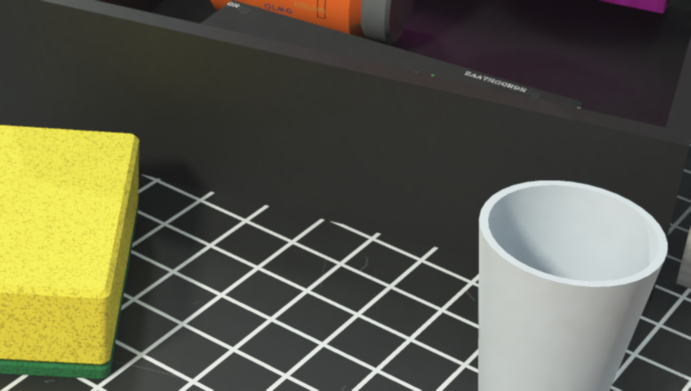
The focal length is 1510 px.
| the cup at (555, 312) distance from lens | 507 mm |
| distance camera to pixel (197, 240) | 634 mm |
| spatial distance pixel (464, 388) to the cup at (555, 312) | 74 mm |
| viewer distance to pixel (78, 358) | 547 mm |
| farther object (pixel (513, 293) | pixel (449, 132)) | Pixel (449, 132) |
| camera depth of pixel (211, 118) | 647 mm |
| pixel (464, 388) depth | 567 mm |
